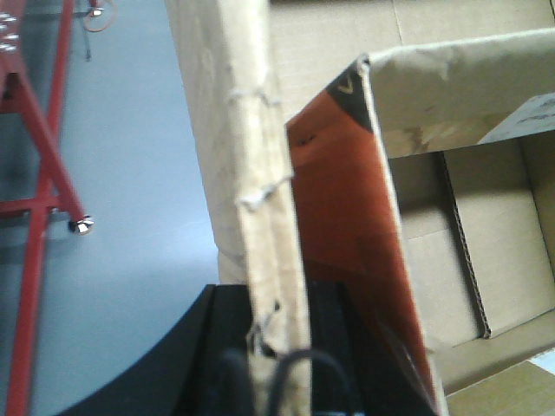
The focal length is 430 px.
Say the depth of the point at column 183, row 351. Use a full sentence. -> The distance from the camera to the point at column 183, row 351 is 82 millimeters.
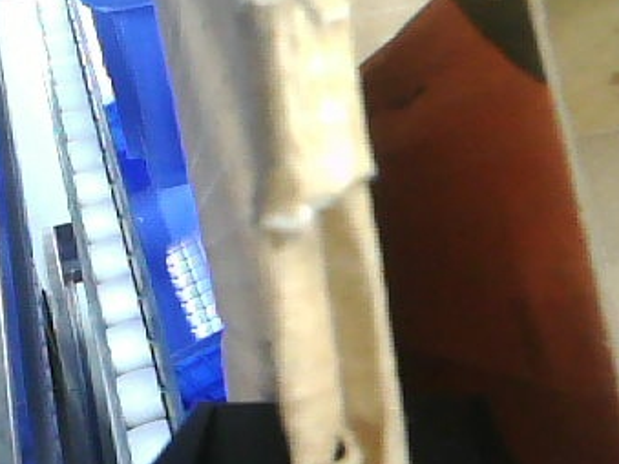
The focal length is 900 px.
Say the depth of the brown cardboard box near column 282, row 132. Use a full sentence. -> The distance from the camera to the brown cardboard box near column 282, row 132 is 76 millimeters.
